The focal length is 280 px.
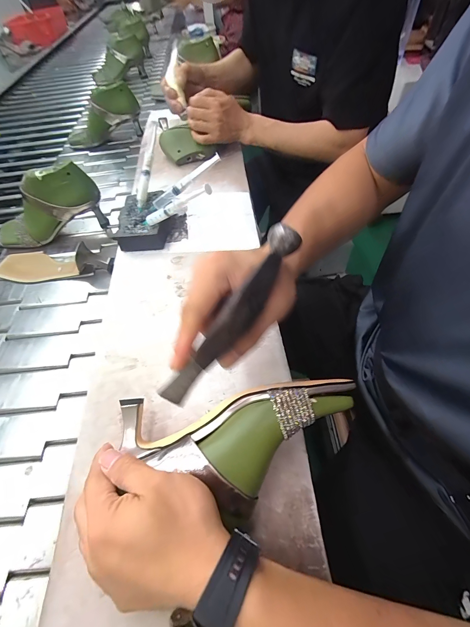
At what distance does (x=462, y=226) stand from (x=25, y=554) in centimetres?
53.4

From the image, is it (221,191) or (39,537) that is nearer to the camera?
(39,537)

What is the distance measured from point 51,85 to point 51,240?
1.37 metres

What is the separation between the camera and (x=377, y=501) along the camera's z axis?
0.39 meters

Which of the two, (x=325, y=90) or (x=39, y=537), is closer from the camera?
(x=39, y=537)

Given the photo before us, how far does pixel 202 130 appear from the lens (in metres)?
0.60

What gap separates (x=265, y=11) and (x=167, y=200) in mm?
583

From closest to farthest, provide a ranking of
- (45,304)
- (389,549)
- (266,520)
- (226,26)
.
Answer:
1. (266,520)
2. (389,549)
3. (45,304)
4. (226,26)

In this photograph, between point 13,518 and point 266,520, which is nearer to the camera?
point 266,520

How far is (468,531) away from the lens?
30.8 centimetres

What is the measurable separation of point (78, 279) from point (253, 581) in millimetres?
536

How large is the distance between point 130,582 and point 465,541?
0.37 meters

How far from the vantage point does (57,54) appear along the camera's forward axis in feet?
5.29

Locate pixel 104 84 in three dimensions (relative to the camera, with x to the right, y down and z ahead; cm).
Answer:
(-57.5, -101.0, 122.4)

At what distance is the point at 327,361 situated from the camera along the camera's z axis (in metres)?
0.51

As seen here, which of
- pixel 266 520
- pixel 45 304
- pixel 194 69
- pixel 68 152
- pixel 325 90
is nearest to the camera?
pixel 266 520

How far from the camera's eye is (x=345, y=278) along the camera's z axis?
54.9 cm

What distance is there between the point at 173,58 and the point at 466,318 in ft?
2.56

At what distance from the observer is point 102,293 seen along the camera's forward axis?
0.51 metres

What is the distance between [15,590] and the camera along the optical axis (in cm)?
28.5

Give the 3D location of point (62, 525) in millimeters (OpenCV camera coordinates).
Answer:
(-168, 207, 270)

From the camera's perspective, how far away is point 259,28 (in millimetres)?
702

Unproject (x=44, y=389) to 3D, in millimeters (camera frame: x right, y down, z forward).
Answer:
(-282, 112, 409)
